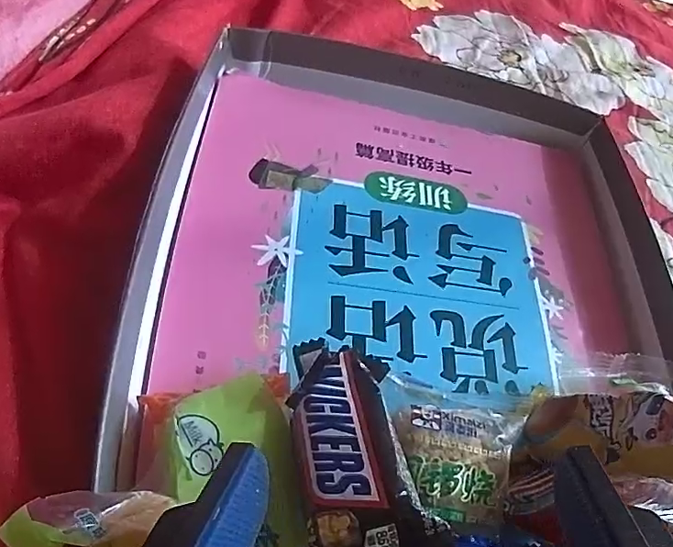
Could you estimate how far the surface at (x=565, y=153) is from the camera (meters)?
0.312 m or so.

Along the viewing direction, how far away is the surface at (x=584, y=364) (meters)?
About 0.231 m.

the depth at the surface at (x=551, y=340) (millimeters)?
235 mm, roughly.

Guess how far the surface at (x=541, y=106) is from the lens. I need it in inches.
Roughly 12.0 in.

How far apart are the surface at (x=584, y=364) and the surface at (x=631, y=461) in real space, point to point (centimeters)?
It comes to 7.7 cm.

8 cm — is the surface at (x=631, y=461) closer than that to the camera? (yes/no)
No

